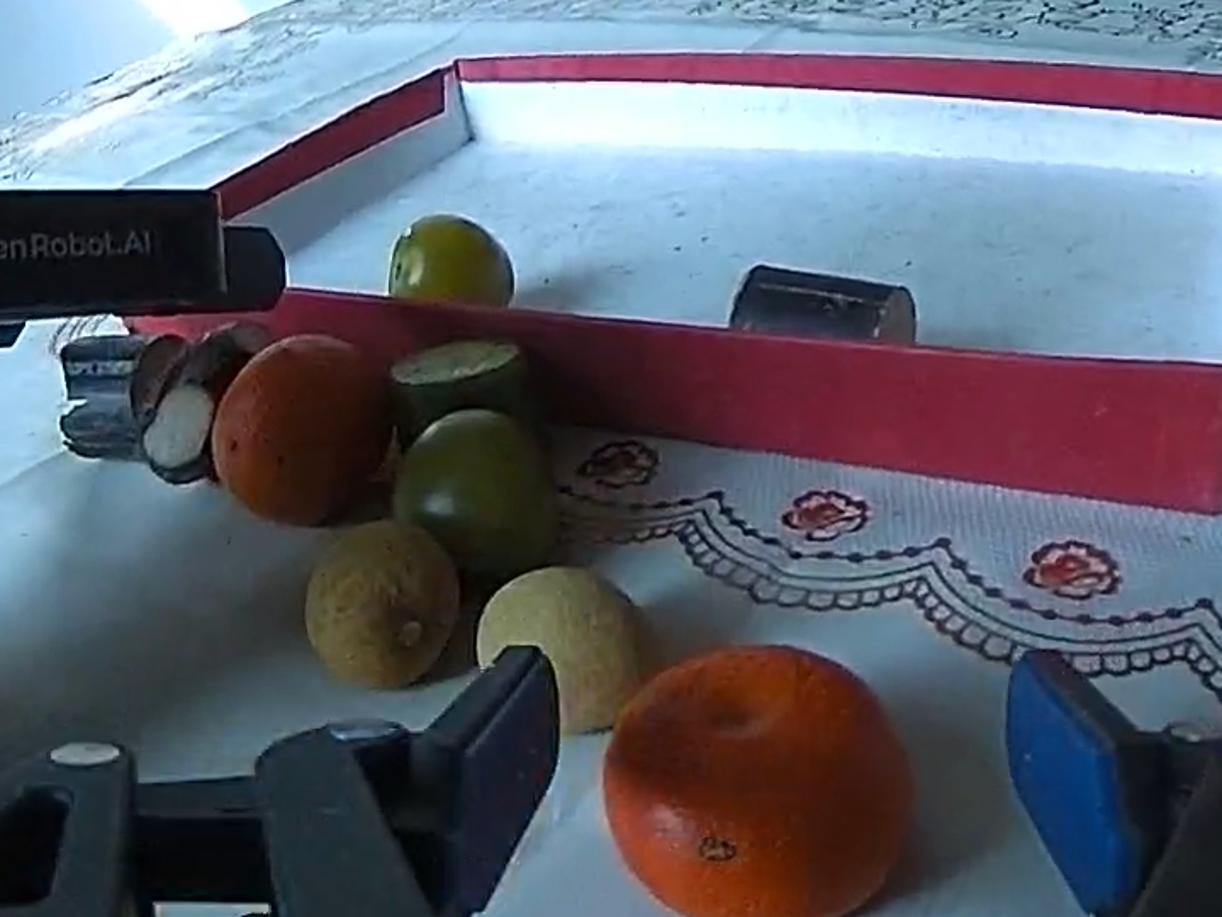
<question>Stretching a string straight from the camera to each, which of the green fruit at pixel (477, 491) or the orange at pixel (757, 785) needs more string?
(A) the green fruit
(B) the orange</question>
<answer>(A) the green fruit</answer>
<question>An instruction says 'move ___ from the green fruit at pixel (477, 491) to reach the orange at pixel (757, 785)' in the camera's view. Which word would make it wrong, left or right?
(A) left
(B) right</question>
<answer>(A) left</answer>
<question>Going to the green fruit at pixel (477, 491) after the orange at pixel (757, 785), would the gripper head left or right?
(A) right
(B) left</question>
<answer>(B) left</answer>
